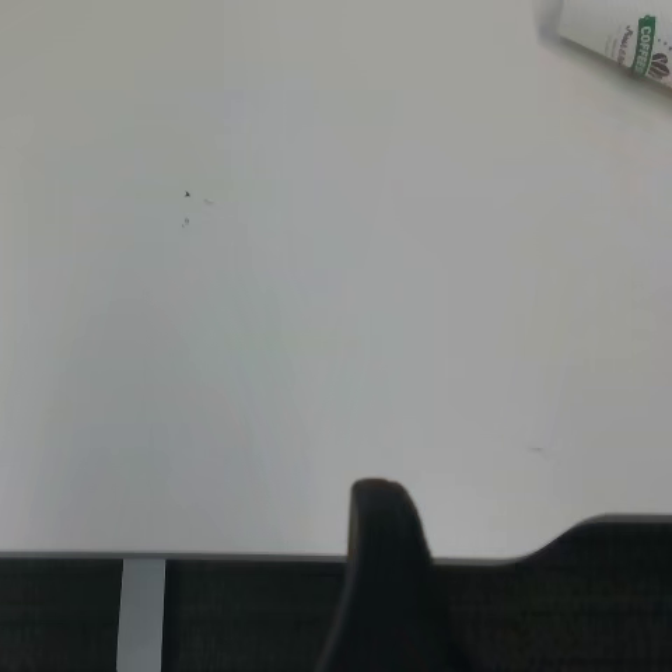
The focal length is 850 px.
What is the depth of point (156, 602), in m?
1.214
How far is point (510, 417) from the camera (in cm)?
49.5
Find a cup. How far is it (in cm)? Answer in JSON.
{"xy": [625, 35], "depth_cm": 56.9}
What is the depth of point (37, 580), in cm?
125.8
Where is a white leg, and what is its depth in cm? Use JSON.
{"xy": [144, 616], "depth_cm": 120.6}
